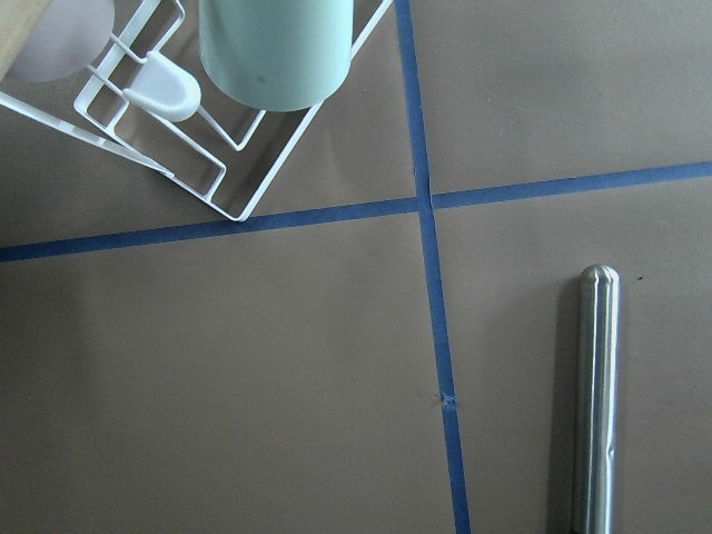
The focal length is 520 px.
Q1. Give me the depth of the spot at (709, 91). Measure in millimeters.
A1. 338 mm

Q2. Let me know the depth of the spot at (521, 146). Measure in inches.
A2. 13.4 in

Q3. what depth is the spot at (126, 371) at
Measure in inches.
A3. 13.8 in

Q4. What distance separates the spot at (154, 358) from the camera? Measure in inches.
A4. 13.7 in

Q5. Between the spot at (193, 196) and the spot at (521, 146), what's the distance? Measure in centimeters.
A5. 22.0 cm

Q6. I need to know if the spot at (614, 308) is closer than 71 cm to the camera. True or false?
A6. true

